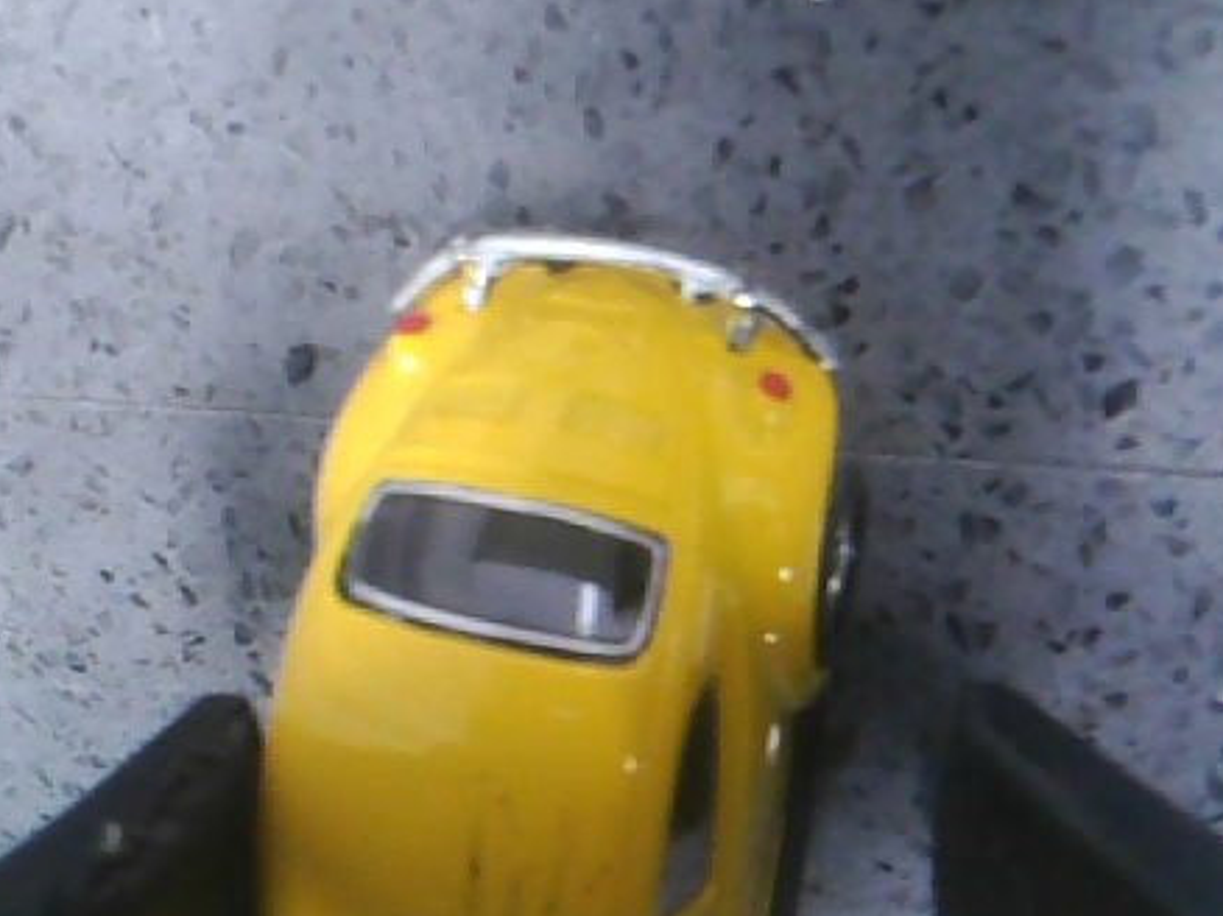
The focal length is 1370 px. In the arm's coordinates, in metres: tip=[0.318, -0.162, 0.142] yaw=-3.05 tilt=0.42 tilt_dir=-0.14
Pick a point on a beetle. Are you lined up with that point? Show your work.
Beetle: pixel (540, 774)
Spot straight below the gripper: (589, 858)
Offset right in the picture ≈ 0.002 m
Offset up in the picture ≈ 0.016 m
Picture right, in the arm's axes = (cos(yaw), sin(yaw)) = (cos(-3.05), sin(-3.05)) = (-0.996, -0.091)
Picture up, in the arm's axes = (-sin(yaw), cos(yaw)) = (0.091, -0.996)
Move = offset right × picture right + offset up × picture up = 0.002 × (-0.996, -0.091) + 0.016 × (0.091, -0.996) = (-0.001, -0.016) m
New position = tip + move = (0.318, -0.162) + (-0.001, -0.016) = (0.317, -0.178) m
Distance to move = √((-0.001)² + (-0.016)²) = 0.016 m
Lined up (within 0.02 m)? 0.016 < 0.02, so yes
